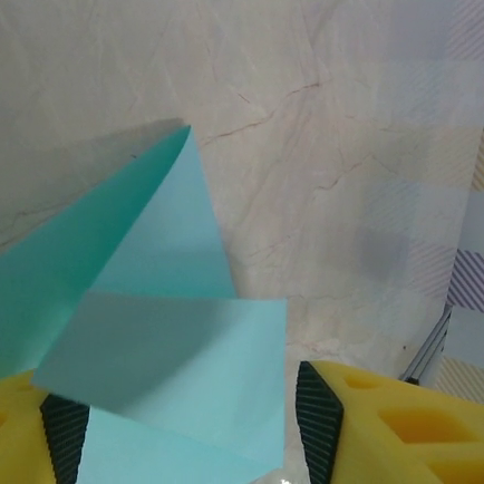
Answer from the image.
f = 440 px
[request] How long is a straight line from the fingertips to the paper at column 175, row 360?
[reply] 0.015 m.
